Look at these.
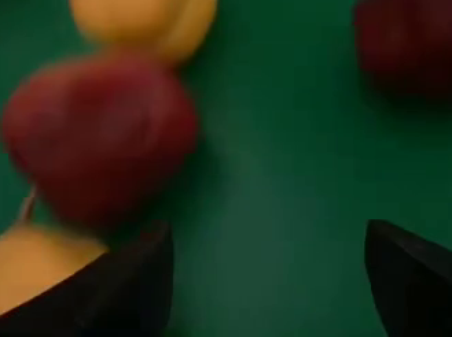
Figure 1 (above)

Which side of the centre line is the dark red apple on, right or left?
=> left
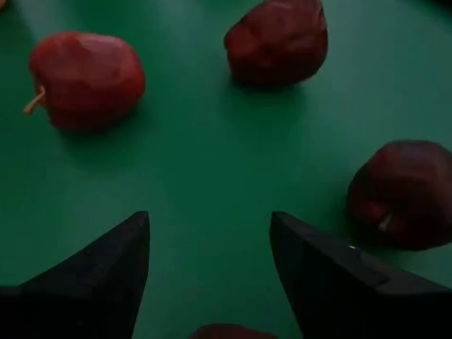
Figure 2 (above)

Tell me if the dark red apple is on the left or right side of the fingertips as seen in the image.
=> right
